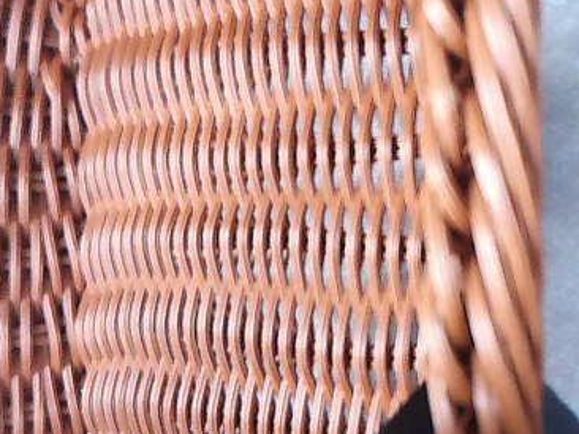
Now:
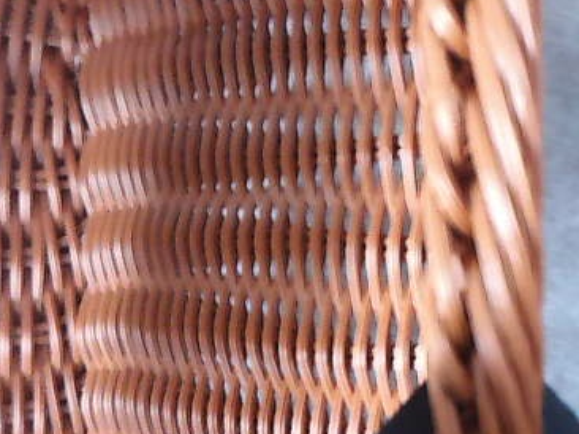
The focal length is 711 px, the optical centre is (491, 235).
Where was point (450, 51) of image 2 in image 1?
moved
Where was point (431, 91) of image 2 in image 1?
moved
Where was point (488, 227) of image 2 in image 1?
moved
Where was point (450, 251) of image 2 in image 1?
moved
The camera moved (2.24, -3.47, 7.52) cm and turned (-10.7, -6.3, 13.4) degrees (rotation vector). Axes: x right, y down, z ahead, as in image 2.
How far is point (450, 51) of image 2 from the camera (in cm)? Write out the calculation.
Match in image 1: it moved, so can't triangulate
Estimated depth ≈ 9.0 cm
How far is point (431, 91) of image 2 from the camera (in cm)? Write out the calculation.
Match in image 1: it moved, so can't triangulate
Estimated depth ≈ 9.0 cm
